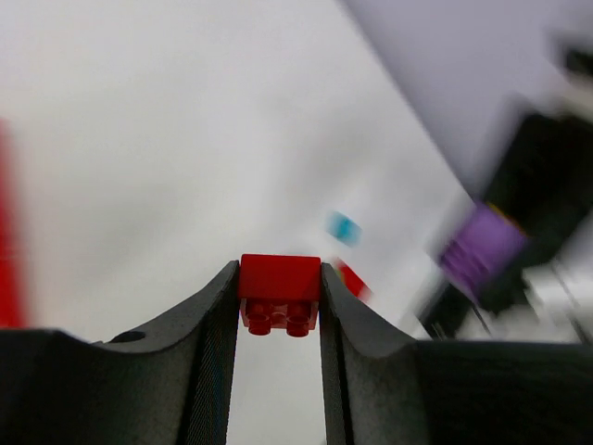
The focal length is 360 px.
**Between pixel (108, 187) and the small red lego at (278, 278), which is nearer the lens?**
The small red lego at (278, 278)

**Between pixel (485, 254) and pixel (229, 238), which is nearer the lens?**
Pixel (485, 254)

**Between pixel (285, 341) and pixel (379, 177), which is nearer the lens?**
Pixel (285, 341)

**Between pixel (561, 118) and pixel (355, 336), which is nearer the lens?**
Pixel (355, 336)

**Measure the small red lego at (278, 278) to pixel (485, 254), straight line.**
Around 17 cm

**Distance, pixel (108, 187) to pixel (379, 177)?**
Around 44 cm

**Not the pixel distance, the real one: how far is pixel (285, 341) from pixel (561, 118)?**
Around 37 cm

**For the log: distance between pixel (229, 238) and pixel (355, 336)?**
Around 40 cm

